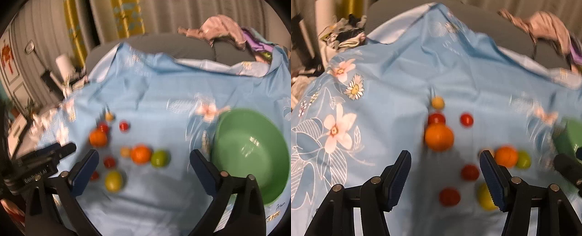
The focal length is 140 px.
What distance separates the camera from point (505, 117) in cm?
29.7

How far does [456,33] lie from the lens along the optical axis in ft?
1.490

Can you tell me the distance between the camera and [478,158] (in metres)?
0.226

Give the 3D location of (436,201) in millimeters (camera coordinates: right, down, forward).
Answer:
(-2, 115, 171)

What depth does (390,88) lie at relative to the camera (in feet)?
0.874

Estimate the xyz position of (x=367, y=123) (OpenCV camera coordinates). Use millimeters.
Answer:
(-120, 10, 226)

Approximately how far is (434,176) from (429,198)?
3.4 cm

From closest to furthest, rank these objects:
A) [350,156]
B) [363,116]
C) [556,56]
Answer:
1. [350,156]
2. [363,116]
3. [556,56]

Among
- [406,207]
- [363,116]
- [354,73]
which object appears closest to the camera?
[406,207]

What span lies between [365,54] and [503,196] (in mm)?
476

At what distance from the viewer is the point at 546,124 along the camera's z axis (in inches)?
9.97

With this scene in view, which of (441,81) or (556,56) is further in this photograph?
(556,56)

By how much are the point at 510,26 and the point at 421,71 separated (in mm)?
452

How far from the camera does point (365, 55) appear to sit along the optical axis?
1.204 ft

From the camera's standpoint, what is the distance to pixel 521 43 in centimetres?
46.3

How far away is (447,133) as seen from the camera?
0.682 ft

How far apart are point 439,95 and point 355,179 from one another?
22.3 centimetres

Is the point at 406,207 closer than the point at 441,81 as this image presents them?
Yes

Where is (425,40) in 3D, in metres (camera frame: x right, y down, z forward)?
(-0.041, -0.261, 0.423)

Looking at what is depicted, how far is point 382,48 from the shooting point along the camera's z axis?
410 mm

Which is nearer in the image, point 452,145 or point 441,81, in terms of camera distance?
point 452,145

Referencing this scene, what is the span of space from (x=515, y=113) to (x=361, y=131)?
32.9 centimetres

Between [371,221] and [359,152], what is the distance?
17.8 centimetres
